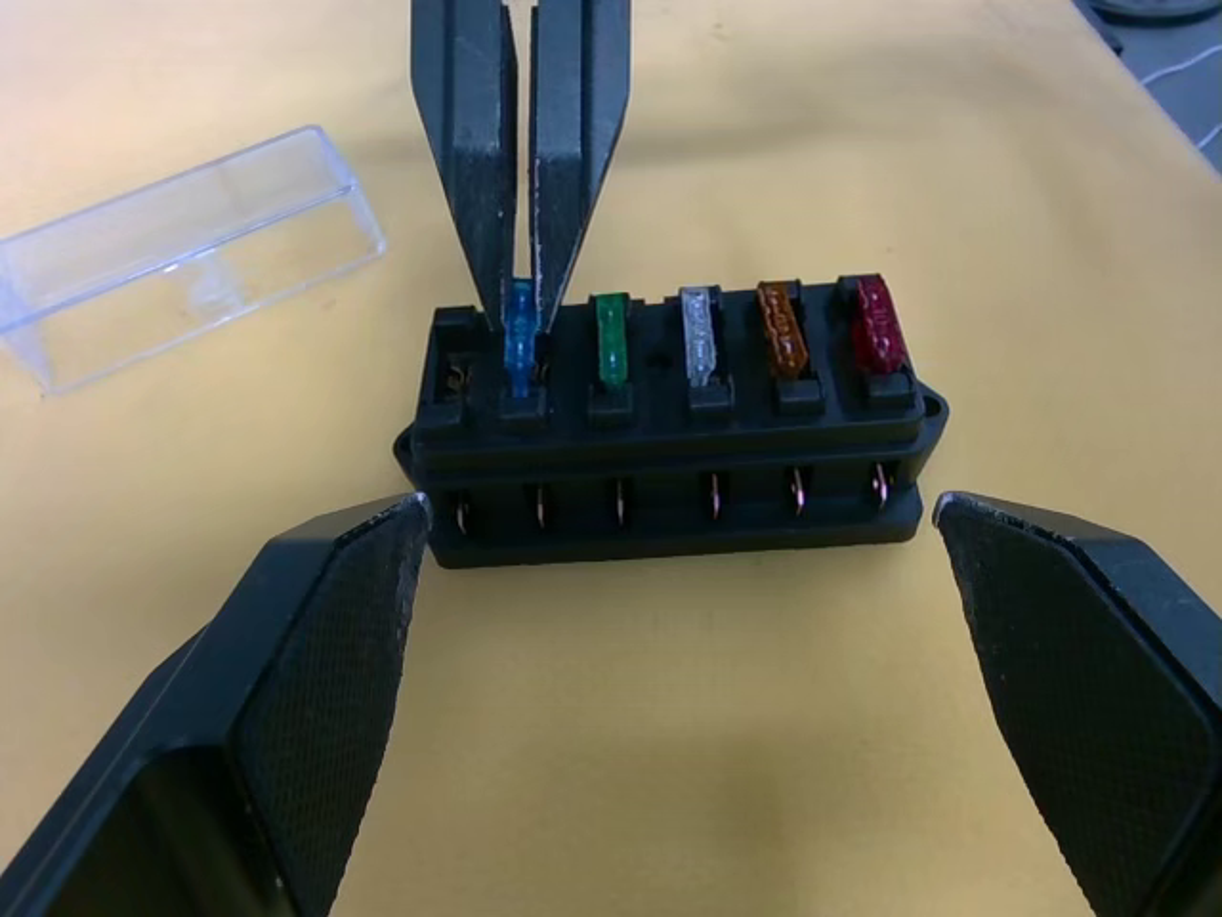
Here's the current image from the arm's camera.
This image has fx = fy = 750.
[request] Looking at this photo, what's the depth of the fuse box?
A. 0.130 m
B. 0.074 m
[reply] A. 0.130 m
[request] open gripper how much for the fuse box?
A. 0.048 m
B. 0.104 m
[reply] A. 0.048 m
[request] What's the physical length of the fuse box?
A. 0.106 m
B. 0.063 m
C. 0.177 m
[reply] A. 0.106 m
